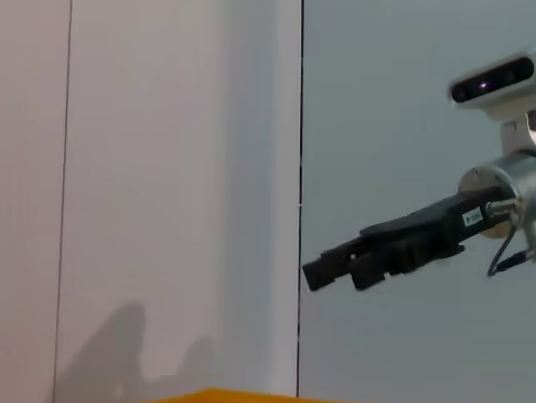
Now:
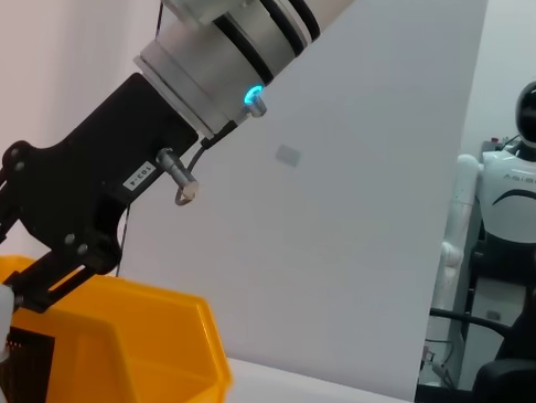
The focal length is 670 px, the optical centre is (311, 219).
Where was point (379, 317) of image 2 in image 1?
out of view
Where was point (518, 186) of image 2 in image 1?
out of view
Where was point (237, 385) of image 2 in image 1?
out of view
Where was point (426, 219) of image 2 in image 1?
out of view
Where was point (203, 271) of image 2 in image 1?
[375, 380]
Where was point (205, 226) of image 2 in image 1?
[370, 336]
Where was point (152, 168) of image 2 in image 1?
moved
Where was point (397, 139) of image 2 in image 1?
out of view
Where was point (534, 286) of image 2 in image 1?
out of view
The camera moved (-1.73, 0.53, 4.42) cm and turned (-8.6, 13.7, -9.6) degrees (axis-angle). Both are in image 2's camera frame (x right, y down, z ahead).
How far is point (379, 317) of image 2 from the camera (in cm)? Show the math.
In image 1: out of view, so can't triangulate
Estimated depth ≈ 81.0 cm
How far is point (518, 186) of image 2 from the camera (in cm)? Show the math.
In image 1: out of view, so can't triangulate
Estimated depth ≈ 216.9 cm
